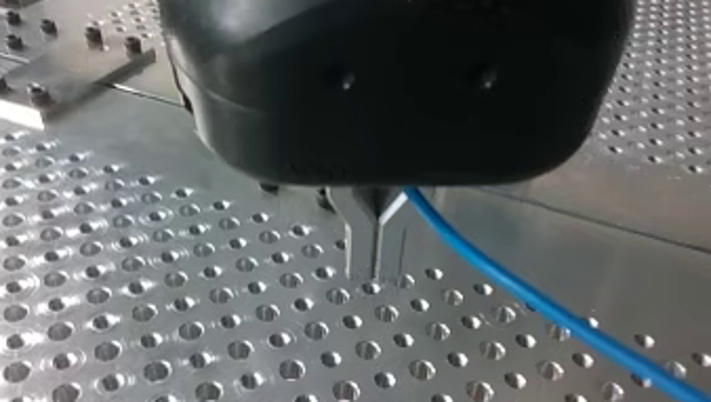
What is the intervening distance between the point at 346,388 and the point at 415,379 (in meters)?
0.024

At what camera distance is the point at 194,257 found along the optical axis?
25.5 centimetres

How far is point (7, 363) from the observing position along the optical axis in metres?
0.206

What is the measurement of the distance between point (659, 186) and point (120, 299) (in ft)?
0.849

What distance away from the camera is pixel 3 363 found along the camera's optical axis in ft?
0.675

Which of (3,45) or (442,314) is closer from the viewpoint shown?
(442,314)

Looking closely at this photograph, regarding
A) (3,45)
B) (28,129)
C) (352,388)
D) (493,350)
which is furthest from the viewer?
(3,45)

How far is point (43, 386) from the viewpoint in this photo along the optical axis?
0.200m

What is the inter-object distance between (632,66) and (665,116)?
69mm

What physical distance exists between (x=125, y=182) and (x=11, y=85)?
4.50 inches

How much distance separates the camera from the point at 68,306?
0.229m

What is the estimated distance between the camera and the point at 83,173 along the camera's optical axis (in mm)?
298

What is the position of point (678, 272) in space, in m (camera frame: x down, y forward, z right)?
(0.030, 0.273, 0.135)

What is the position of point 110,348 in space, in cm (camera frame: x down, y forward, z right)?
(5.1, 21.5, -8.4)

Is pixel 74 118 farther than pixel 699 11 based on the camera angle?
No

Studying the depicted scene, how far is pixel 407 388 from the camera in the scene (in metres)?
0.212

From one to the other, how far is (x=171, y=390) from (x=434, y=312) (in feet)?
0.327

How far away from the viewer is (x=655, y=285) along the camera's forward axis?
10.44 inches

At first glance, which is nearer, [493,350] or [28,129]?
[493,350]

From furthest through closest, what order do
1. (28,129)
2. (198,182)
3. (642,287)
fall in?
(28,129) → (198,182) → (642,287)

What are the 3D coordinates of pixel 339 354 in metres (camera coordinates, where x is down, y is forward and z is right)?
(0.054, 0.221, -0.005)

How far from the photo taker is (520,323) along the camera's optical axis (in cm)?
24.1

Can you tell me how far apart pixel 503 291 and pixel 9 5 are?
48.2cm
